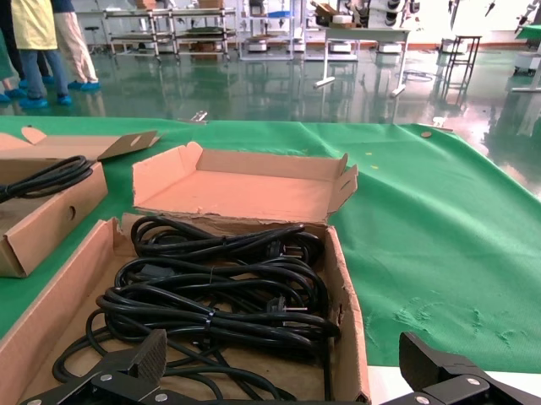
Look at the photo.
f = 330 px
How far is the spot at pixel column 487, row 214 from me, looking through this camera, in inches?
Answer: 17.0in.
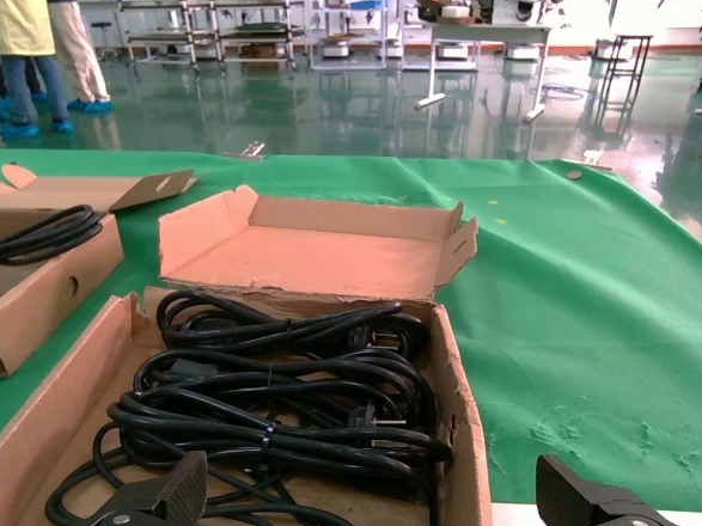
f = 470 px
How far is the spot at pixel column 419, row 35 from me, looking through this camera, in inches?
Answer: 192.9in.
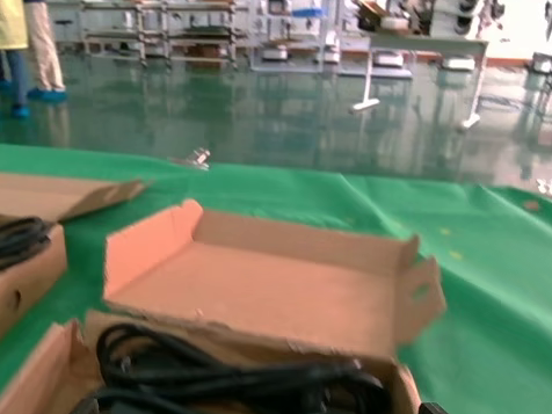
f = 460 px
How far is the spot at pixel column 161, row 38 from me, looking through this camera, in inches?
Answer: 208.0in.
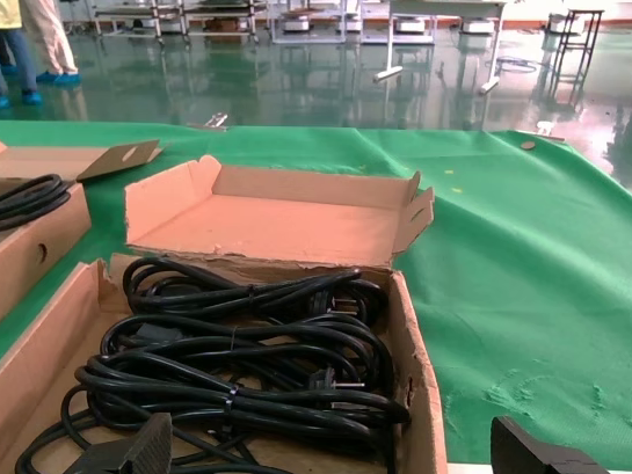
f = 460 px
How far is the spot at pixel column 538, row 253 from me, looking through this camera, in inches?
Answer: 17.0in.
